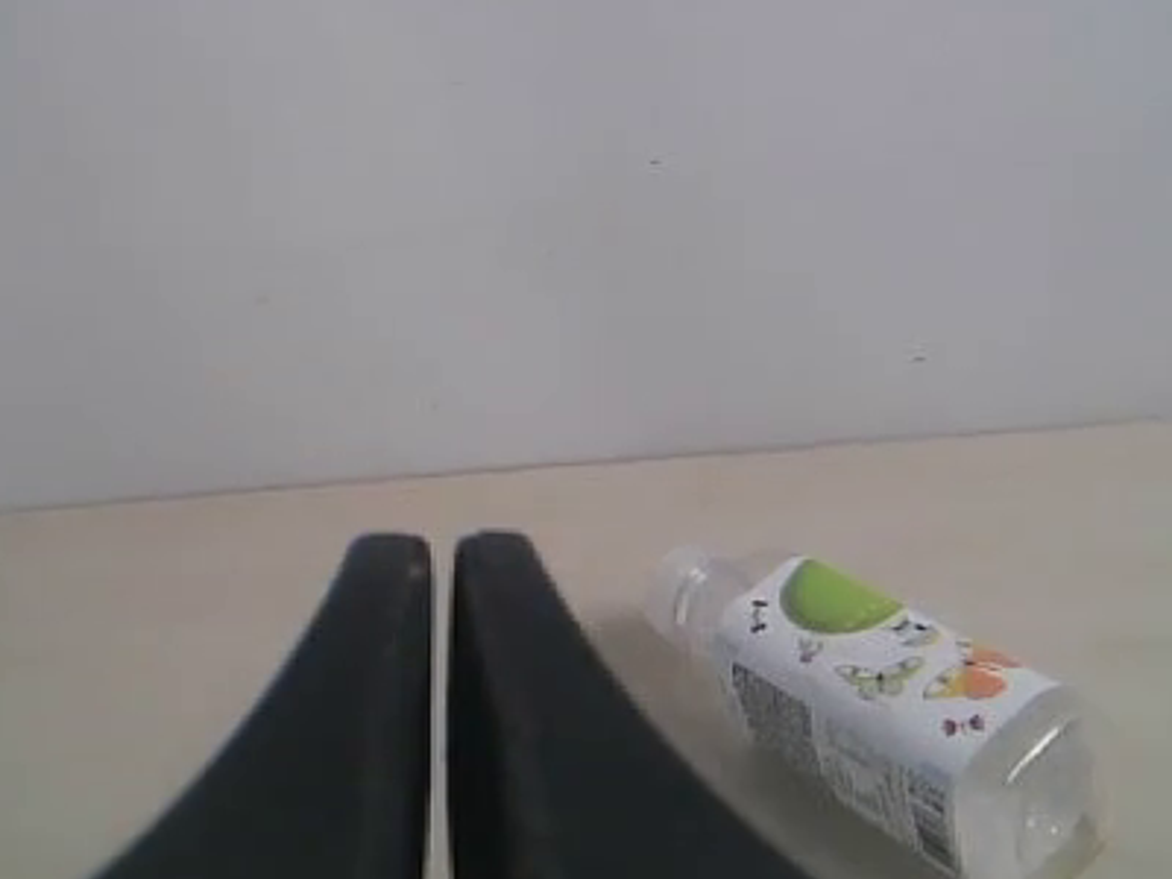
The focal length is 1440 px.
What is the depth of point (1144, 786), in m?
0.489
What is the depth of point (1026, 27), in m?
0.562
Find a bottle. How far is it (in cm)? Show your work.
Position in the image: (880, 716)
Opposite edges: (680, 556), (1091, 843)
Apparent size = sqrt((1091 - 680)^2 + (843 - 556)^2) = 501 px
Physical size ≈ 17.6 cm
Depth = focal length * physical size / apparent size = 1440 * 17.6 / 501 = 50.6 cm
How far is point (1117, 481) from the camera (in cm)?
61.7
